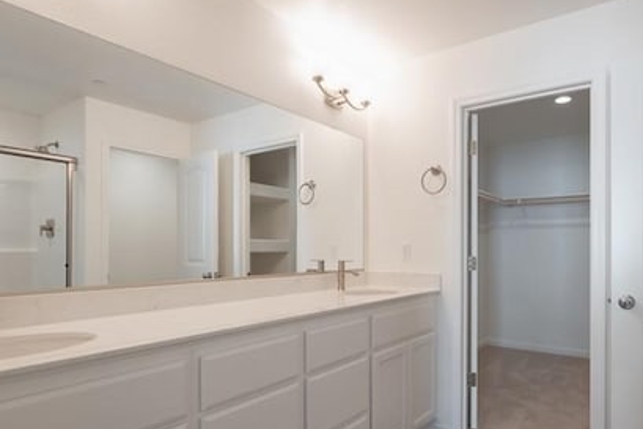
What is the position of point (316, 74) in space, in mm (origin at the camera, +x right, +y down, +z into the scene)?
(-4, -817, 2477)

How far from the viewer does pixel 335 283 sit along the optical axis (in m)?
2.58

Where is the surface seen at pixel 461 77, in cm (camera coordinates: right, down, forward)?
(88, -83, 245)

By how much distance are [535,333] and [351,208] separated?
300cm

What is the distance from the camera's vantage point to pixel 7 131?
1538mm

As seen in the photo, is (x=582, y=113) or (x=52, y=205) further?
(x=582, y=113)

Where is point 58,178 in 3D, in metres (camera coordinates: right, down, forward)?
(-0.92, -0.12, 1.62)

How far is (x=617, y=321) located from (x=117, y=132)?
2.33m

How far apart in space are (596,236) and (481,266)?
2.73 m

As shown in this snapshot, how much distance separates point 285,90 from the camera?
233 cm

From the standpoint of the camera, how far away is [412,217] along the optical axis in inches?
102

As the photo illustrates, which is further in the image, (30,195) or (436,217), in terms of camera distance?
(436,217)

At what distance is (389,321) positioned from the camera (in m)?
2.01

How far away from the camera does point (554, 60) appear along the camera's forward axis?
2107 millimetres

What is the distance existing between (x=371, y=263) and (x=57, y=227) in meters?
1.76

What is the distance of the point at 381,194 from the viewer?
2757 millimetres

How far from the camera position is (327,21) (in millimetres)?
2358

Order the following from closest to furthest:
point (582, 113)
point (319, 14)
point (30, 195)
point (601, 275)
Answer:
point (30, 195)
point (601, 275)
point (319, 14)
point (582, 113)

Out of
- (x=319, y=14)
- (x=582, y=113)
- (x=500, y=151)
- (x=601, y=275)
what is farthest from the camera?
(x=500, y=151)

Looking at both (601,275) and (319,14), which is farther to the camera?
(319,14)

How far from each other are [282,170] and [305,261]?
55cm

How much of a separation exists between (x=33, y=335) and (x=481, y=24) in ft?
8.03

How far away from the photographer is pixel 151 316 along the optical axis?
1633mm
